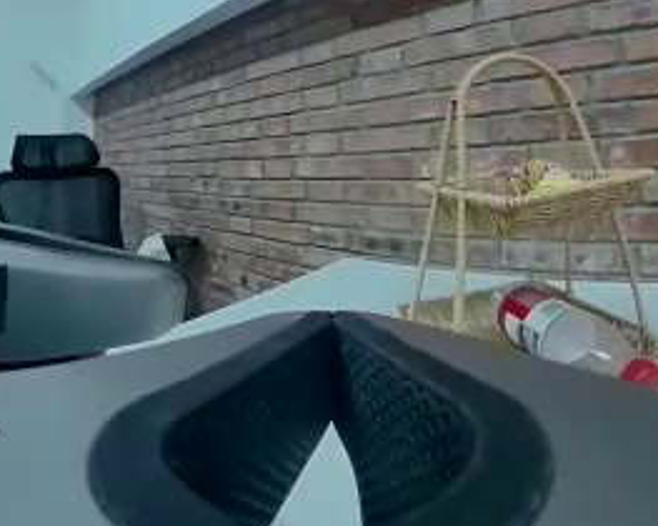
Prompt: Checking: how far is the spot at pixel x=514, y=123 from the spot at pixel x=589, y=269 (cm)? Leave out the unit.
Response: 28.8

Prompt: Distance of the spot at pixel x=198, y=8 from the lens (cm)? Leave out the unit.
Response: 88.7

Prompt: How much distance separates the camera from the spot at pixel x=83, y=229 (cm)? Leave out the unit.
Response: 132.4

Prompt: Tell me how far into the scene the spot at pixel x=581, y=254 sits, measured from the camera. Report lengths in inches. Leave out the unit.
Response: 23.7

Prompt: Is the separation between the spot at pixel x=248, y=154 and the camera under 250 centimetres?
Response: yes

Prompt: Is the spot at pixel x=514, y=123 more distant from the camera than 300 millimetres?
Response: yes

